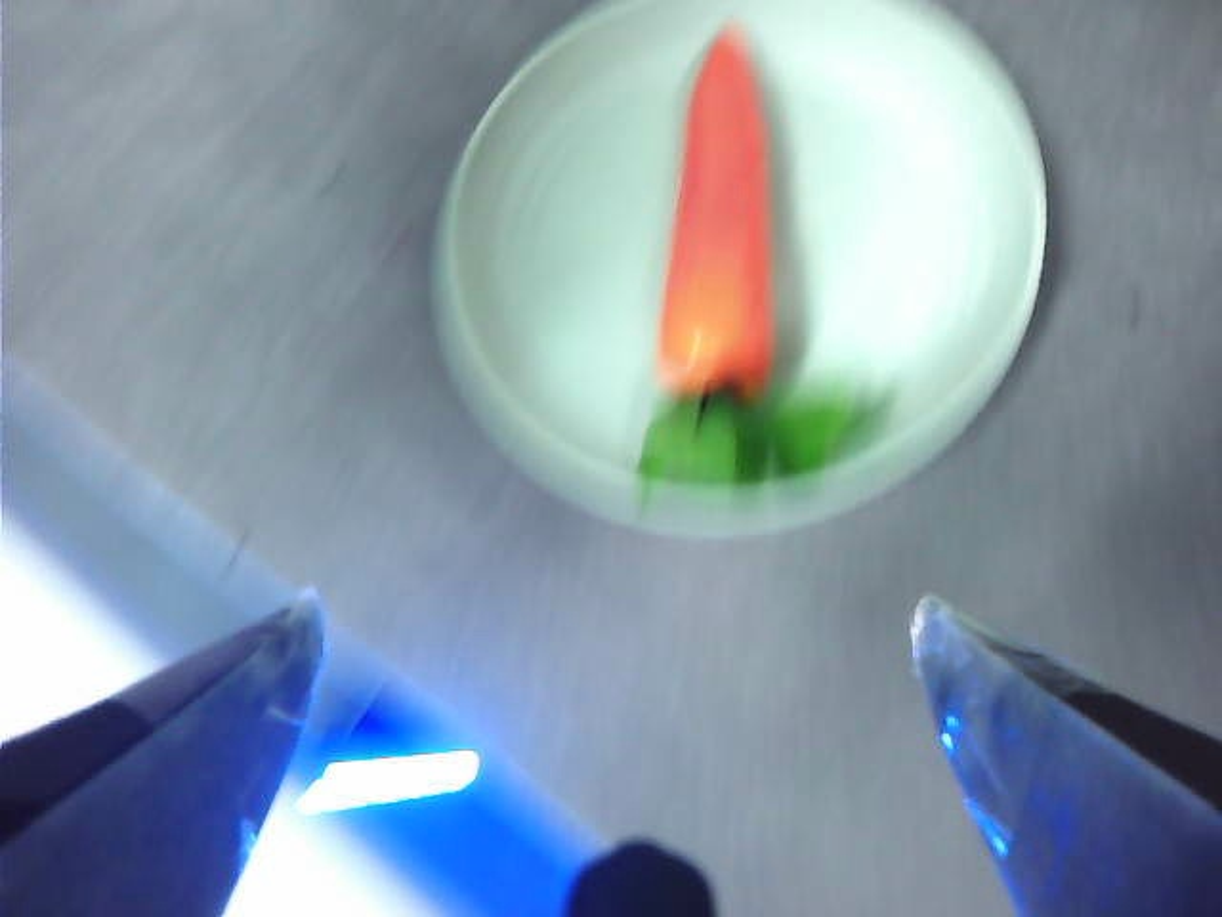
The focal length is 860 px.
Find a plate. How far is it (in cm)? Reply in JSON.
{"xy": [905, 148], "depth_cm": 29.9}
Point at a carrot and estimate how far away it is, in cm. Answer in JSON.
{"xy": [715, 344], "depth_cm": 26.4}
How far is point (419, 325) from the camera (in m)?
0.333
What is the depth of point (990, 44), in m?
0.306
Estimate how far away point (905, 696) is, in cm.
27.3
